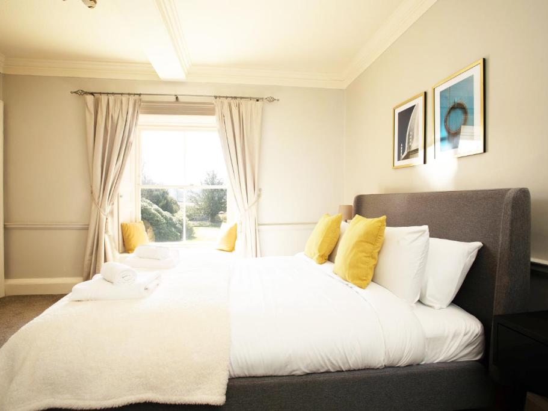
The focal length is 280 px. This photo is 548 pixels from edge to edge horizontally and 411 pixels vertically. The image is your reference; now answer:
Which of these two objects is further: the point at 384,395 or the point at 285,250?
the point at 285,250

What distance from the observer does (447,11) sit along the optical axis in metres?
2.09

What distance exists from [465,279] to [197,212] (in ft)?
10.3

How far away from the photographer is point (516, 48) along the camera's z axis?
5.26 ft

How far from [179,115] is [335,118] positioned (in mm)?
2041

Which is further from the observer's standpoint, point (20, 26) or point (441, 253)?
point (20, 26)

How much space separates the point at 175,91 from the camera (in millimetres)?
3550

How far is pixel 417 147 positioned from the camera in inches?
93.5

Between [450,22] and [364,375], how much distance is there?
238 centimetres

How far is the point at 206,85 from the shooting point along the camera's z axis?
3.58 metres

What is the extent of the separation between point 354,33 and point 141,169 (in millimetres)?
3067

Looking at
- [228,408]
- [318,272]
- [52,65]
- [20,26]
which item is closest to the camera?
[228,408]

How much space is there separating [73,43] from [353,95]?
3.22 metres

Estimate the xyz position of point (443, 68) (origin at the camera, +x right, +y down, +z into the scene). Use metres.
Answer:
(1.25, -1.01, 2.13)

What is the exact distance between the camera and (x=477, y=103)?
5.95 feet

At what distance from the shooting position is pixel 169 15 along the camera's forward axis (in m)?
2.39

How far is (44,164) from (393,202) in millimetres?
3966

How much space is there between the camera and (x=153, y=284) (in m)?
1.72

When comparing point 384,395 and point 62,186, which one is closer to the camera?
point 384,395

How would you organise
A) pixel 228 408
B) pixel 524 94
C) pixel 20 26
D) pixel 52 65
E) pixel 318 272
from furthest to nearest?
pixel 52 65
pixel 20 26
pixel 318 272
pixel 524 94
pixel 228 408

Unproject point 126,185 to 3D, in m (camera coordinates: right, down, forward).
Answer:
(-1.95, -0.26, 3.65)

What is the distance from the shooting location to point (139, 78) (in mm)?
3475

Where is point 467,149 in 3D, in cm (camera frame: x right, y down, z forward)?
(126, -37, 189)
